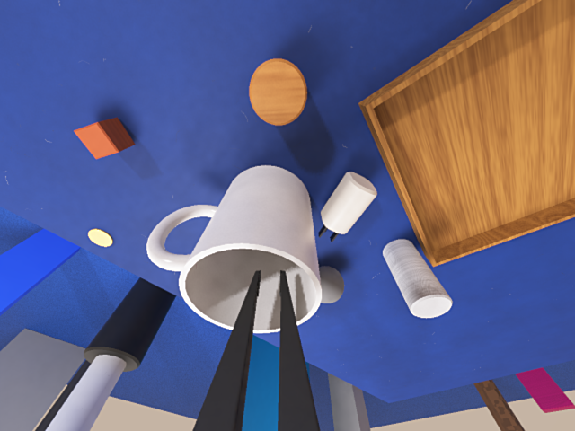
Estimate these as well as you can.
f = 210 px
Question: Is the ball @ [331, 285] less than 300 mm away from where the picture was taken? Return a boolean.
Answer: True

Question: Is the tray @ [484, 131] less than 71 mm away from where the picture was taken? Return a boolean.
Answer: False

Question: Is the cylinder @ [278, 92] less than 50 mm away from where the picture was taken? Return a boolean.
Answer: False

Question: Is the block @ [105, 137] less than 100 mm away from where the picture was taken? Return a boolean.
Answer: False

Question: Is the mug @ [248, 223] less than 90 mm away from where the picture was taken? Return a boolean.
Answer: False

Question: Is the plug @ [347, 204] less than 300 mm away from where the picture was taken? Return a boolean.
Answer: True

